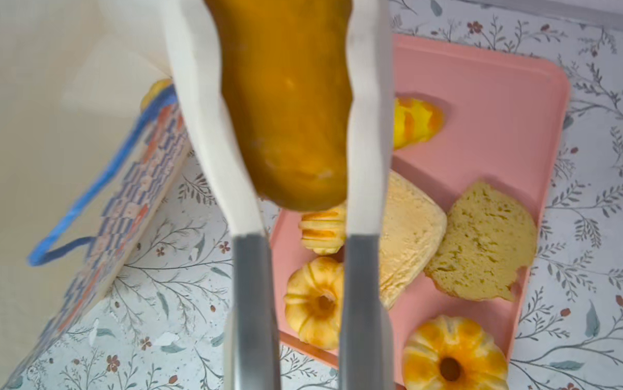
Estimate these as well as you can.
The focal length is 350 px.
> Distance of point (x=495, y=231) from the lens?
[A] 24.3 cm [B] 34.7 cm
[B] 34.7 cm
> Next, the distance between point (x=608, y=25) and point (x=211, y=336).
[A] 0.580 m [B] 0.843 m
[A] 0.580 m
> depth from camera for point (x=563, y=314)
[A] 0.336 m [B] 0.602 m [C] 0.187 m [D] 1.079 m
[A] 0.336 m
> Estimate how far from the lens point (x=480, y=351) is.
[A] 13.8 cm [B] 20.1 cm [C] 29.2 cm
[C] 29.2 cm
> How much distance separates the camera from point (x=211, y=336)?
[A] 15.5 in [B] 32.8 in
[A] 15.5 in
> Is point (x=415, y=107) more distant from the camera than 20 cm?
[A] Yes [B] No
[A] Yes
